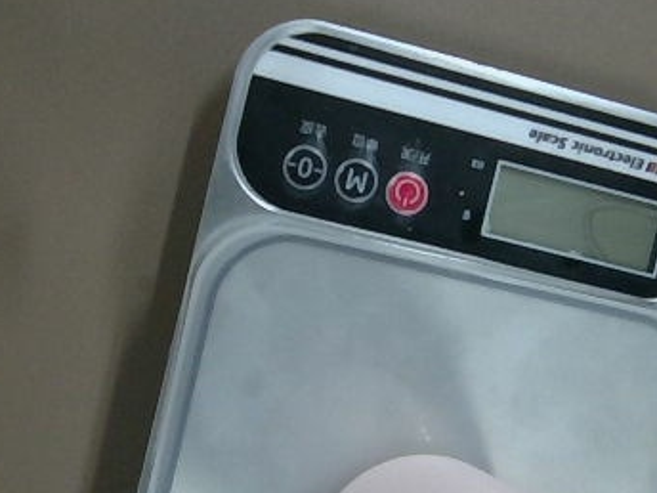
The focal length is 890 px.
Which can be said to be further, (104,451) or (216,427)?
(104,451)

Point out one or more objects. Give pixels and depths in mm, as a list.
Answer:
- scale [329, 386]: 229 mm

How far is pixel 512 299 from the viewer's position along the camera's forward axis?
235mm

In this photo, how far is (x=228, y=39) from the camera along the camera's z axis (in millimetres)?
253

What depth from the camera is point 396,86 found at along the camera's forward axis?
0.240 meters

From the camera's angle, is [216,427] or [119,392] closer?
[216,427]

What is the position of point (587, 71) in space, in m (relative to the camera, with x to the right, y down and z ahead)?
(0.079, -0.053, 0.272)

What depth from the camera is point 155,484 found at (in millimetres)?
225

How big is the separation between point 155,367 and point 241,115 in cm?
7.9

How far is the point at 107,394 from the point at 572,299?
133mm

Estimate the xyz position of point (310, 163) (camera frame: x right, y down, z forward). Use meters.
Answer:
(-0.005, -0.022, 0.238)

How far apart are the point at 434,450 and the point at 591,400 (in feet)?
0.149

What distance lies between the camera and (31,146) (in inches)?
9.71

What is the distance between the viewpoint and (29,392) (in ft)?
0.830

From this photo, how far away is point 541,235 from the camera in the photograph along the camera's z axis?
251 mm

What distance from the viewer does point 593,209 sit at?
25.3 cm

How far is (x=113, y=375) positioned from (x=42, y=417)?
23 millimetres

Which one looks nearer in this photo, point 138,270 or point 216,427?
point 216,427
